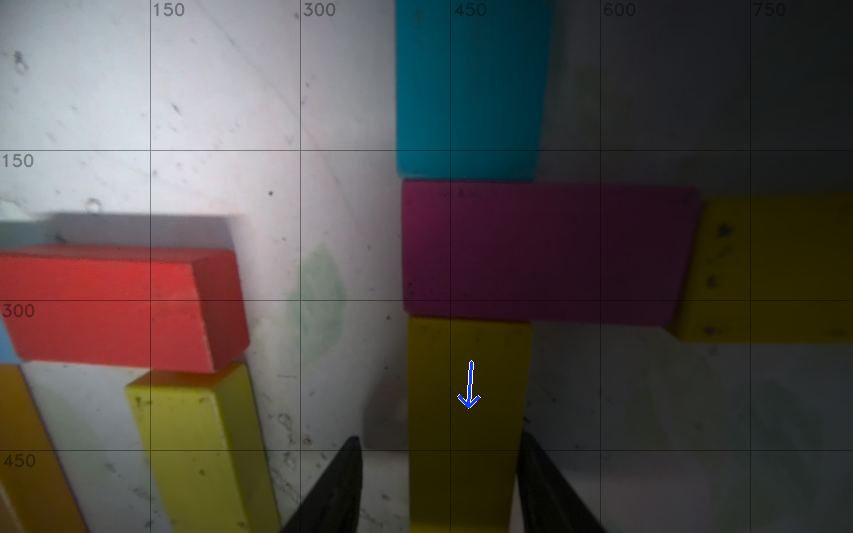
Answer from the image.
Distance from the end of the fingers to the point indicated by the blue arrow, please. 29 mm.
